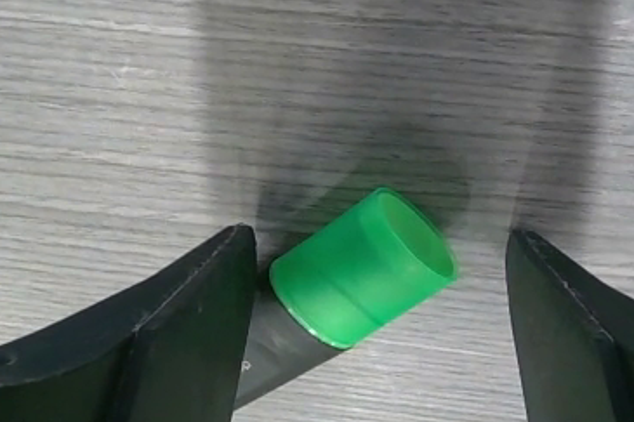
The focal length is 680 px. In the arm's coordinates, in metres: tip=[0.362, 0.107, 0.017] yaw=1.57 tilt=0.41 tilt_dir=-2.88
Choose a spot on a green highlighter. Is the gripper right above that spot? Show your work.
Green highlighter: pixel (358, 268)
Where the gripper would land: (377, 244)
Gap right in the image ≈ -0.002 m
Gap up in the image ≈ 0.003 m
Image right, in the arm's axes = (cos(yaw), sin(yaw)) = (cos(1.57), sin(1.57)) = (0.001, 1.000)
Image up, in the arm's axes = (-sin(yaw), cos(yaw)) = (-1.000, 0.001)
Move = gap right × image right + gap up × image up = -0.002 × (0.001, 1.000) + 0.003 × (-1.000, 0.001) = (-0.003, -0.002) m
Target = tip + move = (0.362, 0.107) + (-0.003, -0.002) = (0.359, 0.105) m
Length of the move = √((-0.003)² + (-0.002)²) = 0.004 m
Lined up (within 0.02 m)? 0.004 < 0.02, so yes
